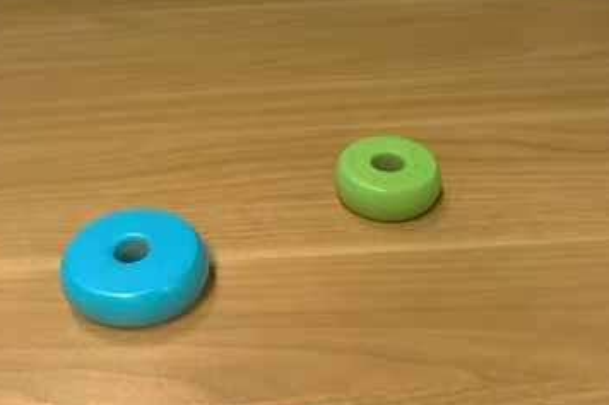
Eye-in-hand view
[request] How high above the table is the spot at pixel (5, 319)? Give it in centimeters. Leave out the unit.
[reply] 0.0
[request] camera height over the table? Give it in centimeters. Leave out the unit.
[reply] 20.9
